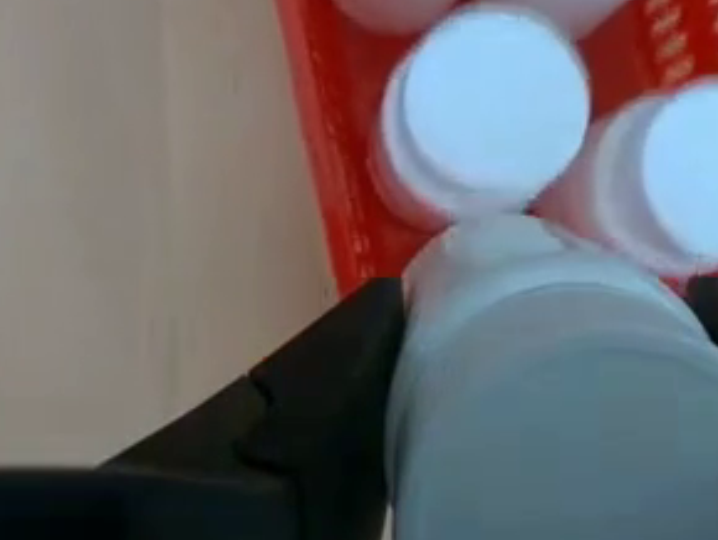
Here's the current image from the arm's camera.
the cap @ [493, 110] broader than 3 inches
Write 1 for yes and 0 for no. 0
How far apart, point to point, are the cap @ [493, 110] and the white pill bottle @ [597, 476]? Roughly 3.7 inches in a straight line.
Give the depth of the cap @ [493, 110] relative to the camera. Its depth is about 6.2 inches.
